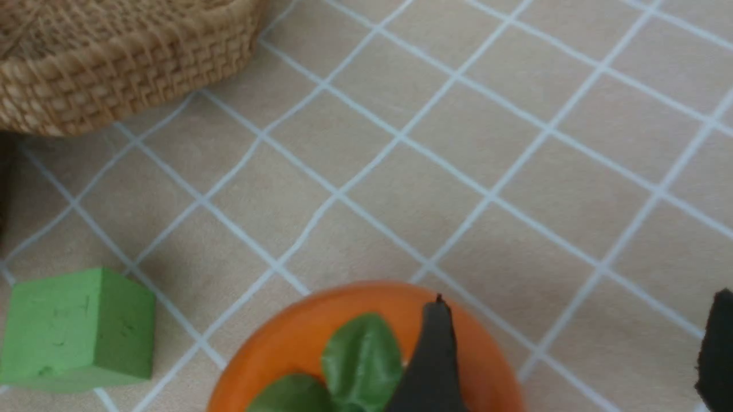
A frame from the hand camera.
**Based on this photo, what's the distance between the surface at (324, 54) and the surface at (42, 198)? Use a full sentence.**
The estimated distance from the surface at (42, 198) to the surface at (324, 54) is 15 centimeters.

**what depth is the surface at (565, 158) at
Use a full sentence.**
From the viewpoint of this photo, the surface at (565, 158) is 22 centimeters away.

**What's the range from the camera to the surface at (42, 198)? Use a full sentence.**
The distance between the lens and the surface at (42, 198) is 25 centimeters.

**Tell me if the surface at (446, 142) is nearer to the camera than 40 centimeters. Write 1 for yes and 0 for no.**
1

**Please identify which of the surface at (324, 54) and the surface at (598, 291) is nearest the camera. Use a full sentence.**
From the camera's viewpoint, the closer of the surface at (324, 54) and the surface at (598, 291) is the surface at (598, 291).

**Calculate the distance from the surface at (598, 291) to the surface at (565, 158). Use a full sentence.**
Taking depth into account, the surface at (598, 291) and the surface at (565, 158) are 6 centimeters apart.

